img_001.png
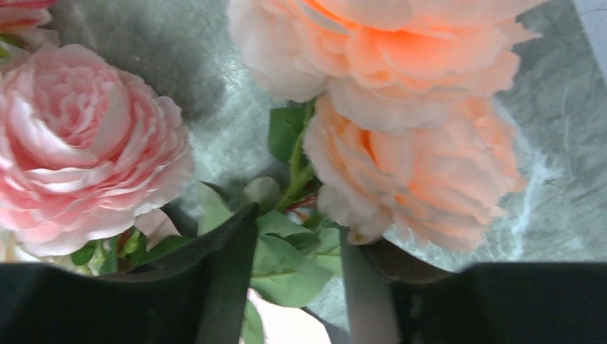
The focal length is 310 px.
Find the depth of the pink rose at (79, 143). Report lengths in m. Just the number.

0.096

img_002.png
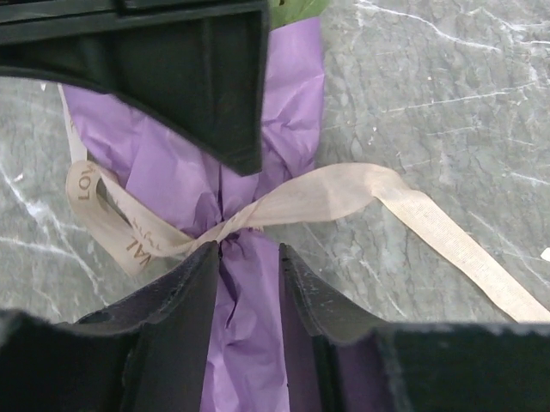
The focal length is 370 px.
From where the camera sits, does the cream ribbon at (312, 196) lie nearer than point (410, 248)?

yep

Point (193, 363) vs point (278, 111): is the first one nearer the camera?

yep

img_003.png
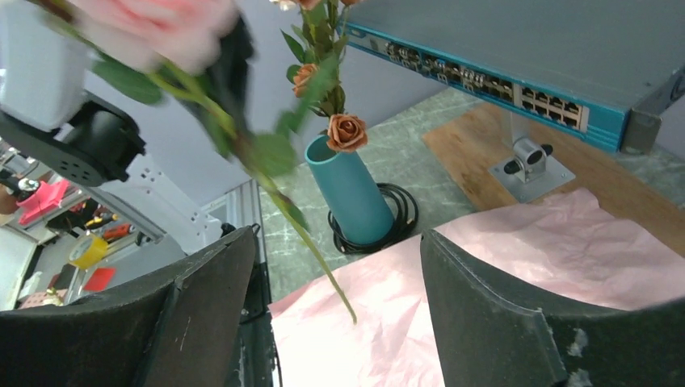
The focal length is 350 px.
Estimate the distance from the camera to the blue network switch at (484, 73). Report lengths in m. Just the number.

0.343

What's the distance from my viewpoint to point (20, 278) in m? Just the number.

2.540

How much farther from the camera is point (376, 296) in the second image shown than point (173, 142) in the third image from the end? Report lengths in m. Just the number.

0.128

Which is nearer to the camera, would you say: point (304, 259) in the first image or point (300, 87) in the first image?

point (300, 87) in the first image

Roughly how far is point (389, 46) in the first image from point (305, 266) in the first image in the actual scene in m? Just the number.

0.087

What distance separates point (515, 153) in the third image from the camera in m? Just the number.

0.569

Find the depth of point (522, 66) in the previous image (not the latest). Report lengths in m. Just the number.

0.272

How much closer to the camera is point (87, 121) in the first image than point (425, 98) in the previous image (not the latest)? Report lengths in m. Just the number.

0.173

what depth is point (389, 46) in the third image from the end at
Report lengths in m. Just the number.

0.073

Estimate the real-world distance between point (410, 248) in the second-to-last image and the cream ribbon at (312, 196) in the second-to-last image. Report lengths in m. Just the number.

0.100

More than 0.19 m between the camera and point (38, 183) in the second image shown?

yep

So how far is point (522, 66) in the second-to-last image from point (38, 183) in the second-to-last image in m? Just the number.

0.372

